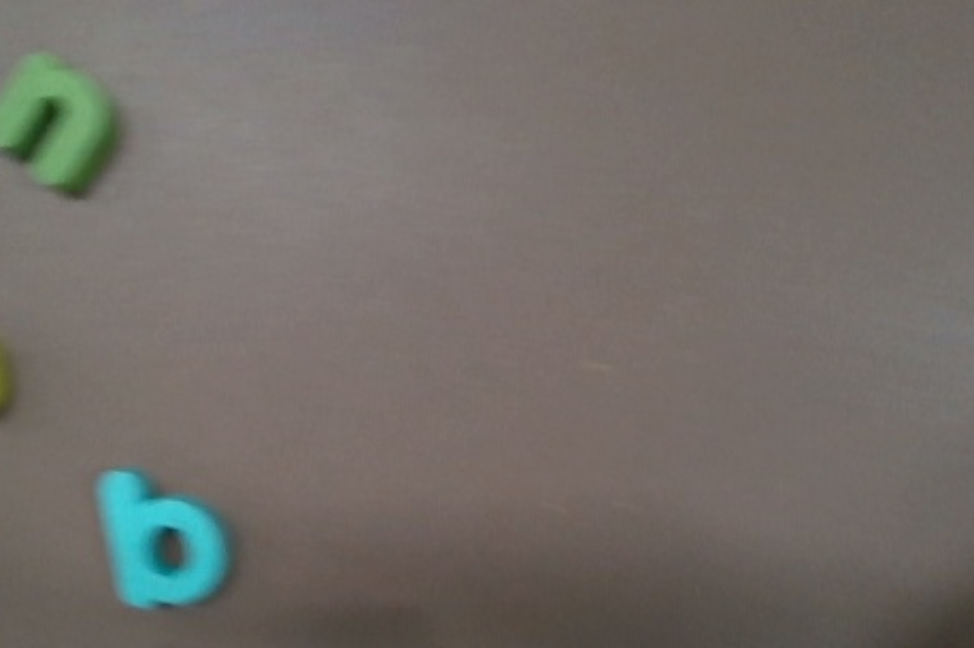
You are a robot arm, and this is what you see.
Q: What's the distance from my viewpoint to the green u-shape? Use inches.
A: 7.4
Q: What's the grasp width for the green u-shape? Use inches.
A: 1.0
